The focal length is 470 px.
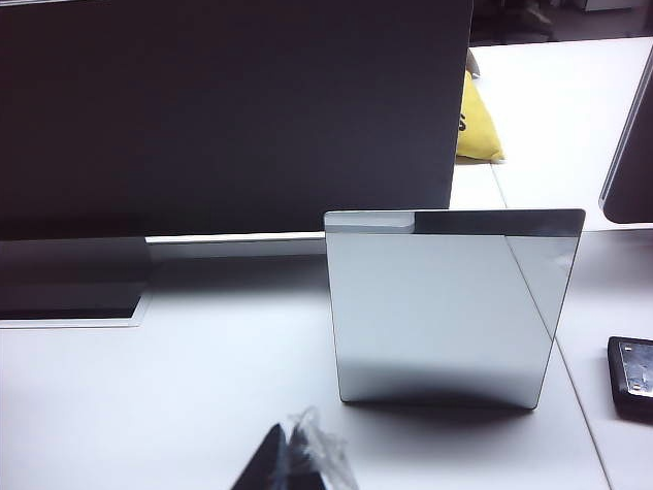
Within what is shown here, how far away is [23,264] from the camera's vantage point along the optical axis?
70.3 centimetres

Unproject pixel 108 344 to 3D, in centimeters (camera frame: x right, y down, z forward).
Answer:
(-27.2, 12.4, 59.2)

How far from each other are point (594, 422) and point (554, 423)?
1.54 inches

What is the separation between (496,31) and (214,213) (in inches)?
111.37

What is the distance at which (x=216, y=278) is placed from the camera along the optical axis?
0.666 m

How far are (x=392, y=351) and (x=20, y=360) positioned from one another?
46.2 cm

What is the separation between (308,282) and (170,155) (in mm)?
246

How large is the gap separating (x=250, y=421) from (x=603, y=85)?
0.998m

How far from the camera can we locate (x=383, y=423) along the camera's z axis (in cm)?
48.3

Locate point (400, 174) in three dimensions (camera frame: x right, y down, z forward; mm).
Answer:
(97, -91, 608)

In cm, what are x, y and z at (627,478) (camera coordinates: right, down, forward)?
(27.3, 21.2, 42.2)

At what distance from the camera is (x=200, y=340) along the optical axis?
0.584m

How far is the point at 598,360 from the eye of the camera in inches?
20.28

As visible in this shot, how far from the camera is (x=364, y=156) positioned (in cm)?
59.2

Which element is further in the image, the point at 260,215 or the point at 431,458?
the point at 260,215

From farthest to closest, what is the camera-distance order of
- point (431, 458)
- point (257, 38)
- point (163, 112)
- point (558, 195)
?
point (558, 195) → point (163, 112) → point (257, 38) → point (431, 458)

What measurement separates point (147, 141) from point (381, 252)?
37.2 cm

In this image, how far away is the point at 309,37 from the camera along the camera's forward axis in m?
0.503

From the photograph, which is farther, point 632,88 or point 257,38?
point 632,88

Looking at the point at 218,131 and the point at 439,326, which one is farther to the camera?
the point at 218,131

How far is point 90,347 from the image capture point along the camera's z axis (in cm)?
59.1

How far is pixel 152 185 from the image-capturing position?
642mm

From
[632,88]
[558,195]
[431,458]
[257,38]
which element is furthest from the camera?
[632,88]
